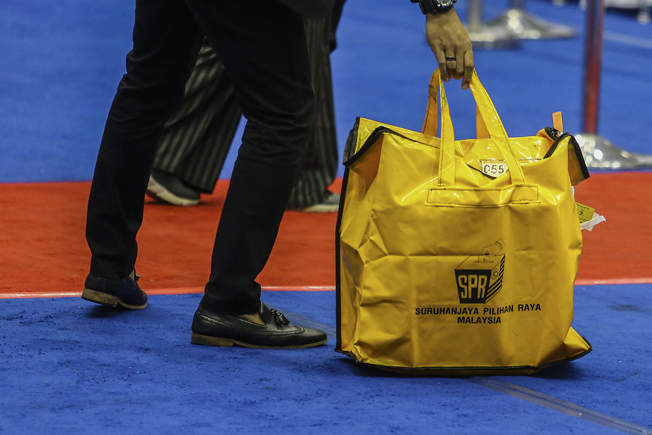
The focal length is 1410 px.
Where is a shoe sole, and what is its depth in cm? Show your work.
Position in the image: (238, 343)
Endpoints: (190, 339), (327, 340)
Size in pixels = √((327 - 190)² + (340 - 339)²) = 137 px
True size ≈ 28.3 cm
Depth = focal length × true size / size in pixels = 1410 × 28.3 / 137 = 291.3 cm
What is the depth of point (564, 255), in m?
2.756
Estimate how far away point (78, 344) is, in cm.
287.9
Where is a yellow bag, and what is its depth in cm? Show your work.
Position in the image: (458, 246)
Endpoints: (437, 71), (466, 374)
Size in pixels = √((466 - 437)² + (374 - 71)²) = 304 px
True size ≈ 59.1 cm
Depth = focal length × true size / size in pixels = 1410 × 59.1 / 304 = 274.1 cm
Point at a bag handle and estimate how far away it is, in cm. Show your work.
Position in the image: (488, 122)
Endpoints: (434, 72), (512, 183)
Size in pixels = √((512 - 434)² + (183 - 72)²) = 136 px
True size ≈ 26.8 cm
Depth = focal length × true size / size in pixels = 1410 × 26.8 / 136 = 277.9 cm
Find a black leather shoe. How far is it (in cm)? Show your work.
Position in the image: (253, 330)
Endpoints: (193, 327), (327, 337)
Size in pixels = √((327 - 193)² + (337 - 327)²) = 134 px
True size ≈ 27.9 cm
Depth = focal length × true size / size in pixels = 1410 × 27.9 / 134 = 293.6 cm
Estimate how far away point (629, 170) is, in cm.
515.4
